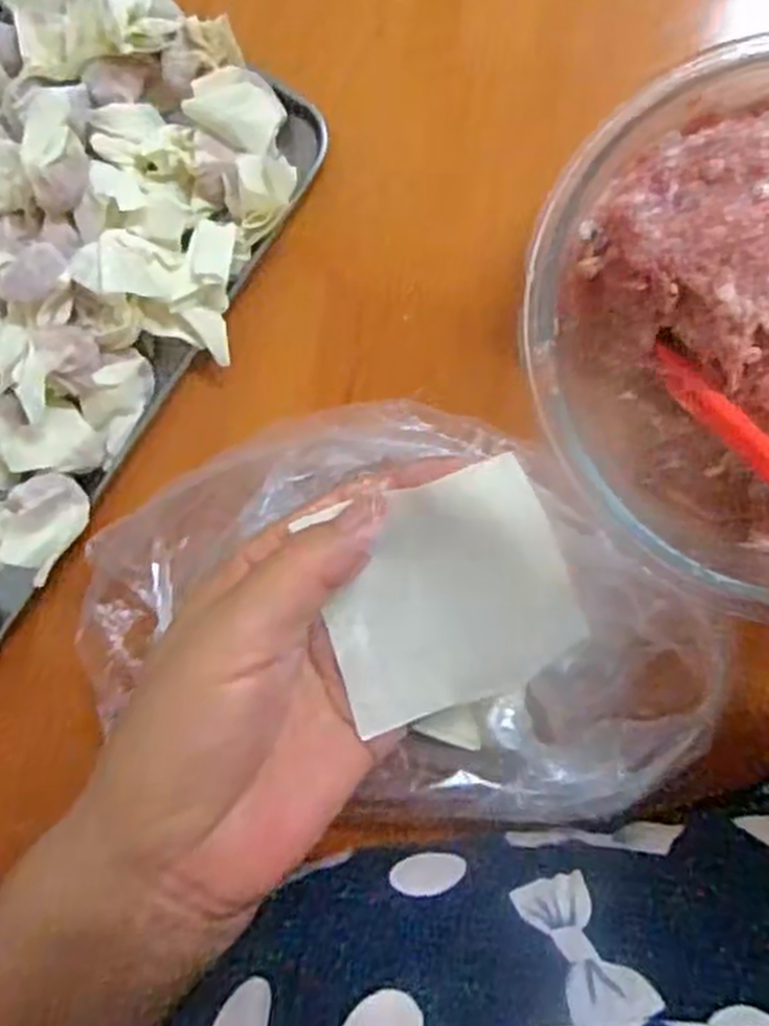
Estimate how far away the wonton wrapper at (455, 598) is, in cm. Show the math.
Edges: (327, 636), (564, 554)
Real span ≈ 7.5 cm
Apparent span = sqrt((564 - 327)^2 + (636 - 554)^2) = 251 px
Focal length ≈ 830 px
Depth = focal length * real span / apparent span = 830 * 7.5 / 251 = 24.8 cm
